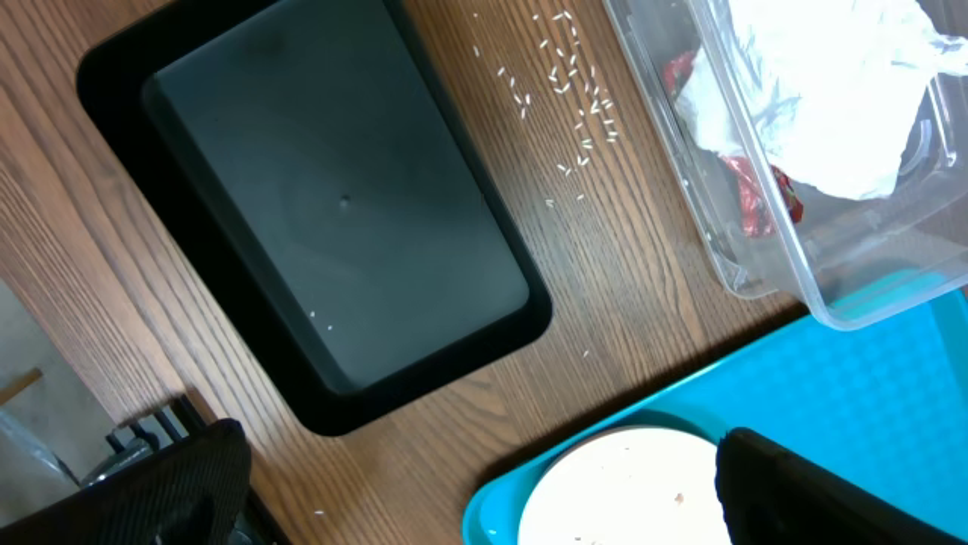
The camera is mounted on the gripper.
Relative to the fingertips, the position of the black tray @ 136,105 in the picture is higher.
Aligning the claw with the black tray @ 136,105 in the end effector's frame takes 22.2 centimeters left and 3.2 centimeters up.
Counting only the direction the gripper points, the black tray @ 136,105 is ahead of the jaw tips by 25.3 centimeters.
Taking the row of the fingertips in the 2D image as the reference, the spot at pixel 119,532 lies below it.
